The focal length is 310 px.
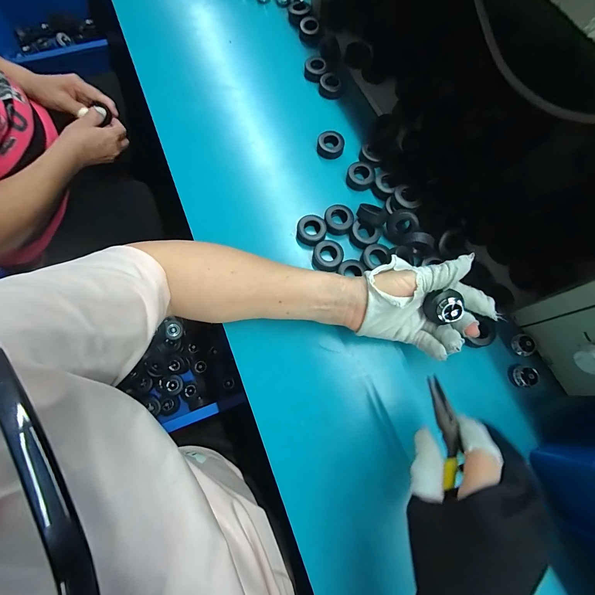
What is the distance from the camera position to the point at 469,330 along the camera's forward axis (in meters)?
0.311

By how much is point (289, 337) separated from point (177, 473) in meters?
0.209

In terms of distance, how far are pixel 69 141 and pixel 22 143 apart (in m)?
0.063

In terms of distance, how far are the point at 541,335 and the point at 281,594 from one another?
0.397 m

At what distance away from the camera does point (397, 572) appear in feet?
1.005

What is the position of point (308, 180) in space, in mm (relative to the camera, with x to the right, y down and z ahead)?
(16, -161, 425)

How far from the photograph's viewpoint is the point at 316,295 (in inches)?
12.38

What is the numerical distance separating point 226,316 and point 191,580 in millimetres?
227

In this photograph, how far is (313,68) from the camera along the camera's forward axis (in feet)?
1.532

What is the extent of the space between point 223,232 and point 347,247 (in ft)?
0.539

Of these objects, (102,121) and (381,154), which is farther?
(102,121)

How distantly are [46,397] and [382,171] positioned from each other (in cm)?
41.9

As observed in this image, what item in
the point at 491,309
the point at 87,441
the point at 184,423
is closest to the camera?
the point at 87,441

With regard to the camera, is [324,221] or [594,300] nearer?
[594,300]

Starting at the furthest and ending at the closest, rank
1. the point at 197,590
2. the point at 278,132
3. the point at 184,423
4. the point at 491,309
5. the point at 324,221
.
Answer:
the point at 184,423 > the point at 278,132 > the point at 324,221 > the point at 491,309 > the point at 197,590

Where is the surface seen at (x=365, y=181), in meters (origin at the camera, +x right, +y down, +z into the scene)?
(0.090, -0.154, 0.408)

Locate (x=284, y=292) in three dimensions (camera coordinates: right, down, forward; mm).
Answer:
(-13, -5, 317)

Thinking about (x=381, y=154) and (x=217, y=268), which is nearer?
(x=217, y=268)

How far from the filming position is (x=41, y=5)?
2.628 ft

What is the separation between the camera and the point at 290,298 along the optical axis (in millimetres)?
319

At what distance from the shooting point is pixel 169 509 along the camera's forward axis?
26.9 cm

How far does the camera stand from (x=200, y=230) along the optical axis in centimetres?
40.3

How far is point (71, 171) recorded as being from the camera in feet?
1.734
